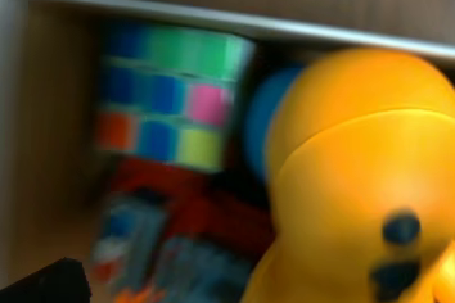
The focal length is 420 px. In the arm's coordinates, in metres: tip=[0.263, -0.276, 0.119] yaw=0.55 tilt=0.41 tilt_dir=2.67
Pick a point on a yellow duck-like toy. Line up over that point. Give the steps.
Yellow duck-like toy: pixel (373, 143)
Going straight down, the gripper lands at: (287, 257)
Offset right in the image: about 0.020 m
Offset up in the image: about 0.031 m
Image right, in the arm's axes = (cos(yaw), sin(yaw)) = (cos(0.55), sin(0.55)) = (0.853, 0.523)
Image up, in the arm's axes = (-sin(yaw), cos(yaw)) = (-0.523, 0.853)
Move = offset right * image right + offset up * image up = 0.020 * (0.853, 0.523) + 0.031 * (-0.523, 0.853) = (0.001, 0.037) m
New position = tip + move = (0.263, -0.276) + (0.001, 0.037) = (0.264, -0.239) m
Distance to move = sqrt(0.001^2 + 0.037^2) = 0.037 m
Lined up before the move (within 0.02 m)? 0.037 >= 0.02, so no
